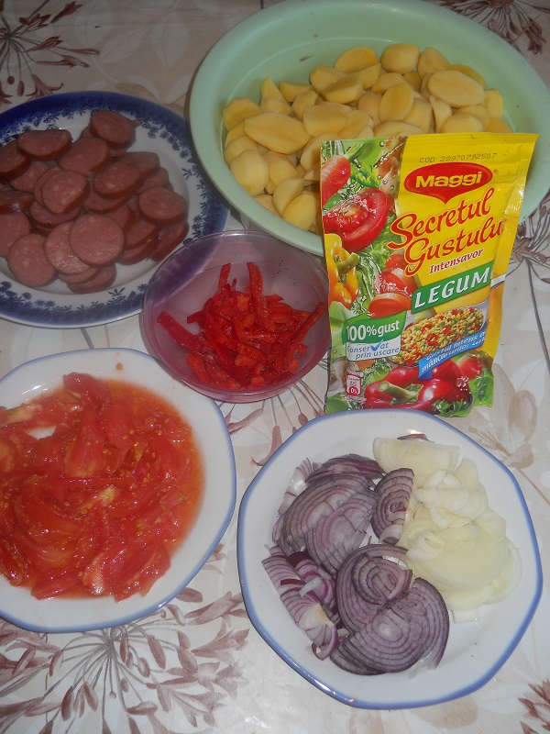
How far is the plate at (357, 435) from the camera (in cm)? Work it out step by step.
Edge pixels: (237, 559), (541, 559)
Actual size ≈ 21.3 cm
Size in pixels = 541 − 237 = 304 px
Focal length ≈ 780 px
Distance = focal length × actual size / size in pixels = 780 × 21.3 / 304 = 54.7 cm
